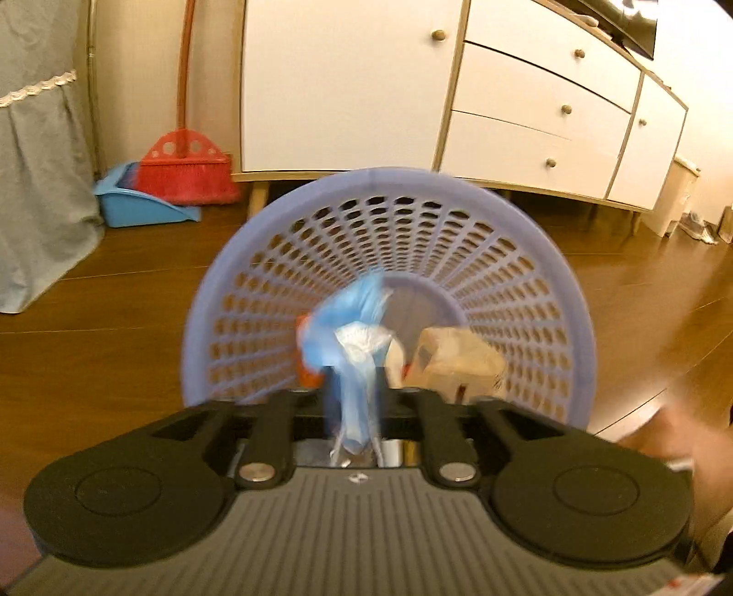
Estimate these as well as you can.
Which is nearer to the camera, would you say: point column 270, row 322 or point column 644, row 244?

point column 270, row 322

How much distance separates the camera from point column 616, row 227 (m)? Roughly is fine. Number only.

1.03

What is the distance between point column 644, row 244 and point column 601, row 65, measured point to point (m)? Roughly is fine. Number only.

0.81

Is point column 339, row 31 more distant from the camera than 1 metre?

No

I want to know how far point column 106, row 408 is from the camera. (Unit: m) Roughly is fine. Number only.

0.32

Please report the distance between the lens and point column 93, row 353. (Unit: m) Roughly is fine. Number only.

0.38

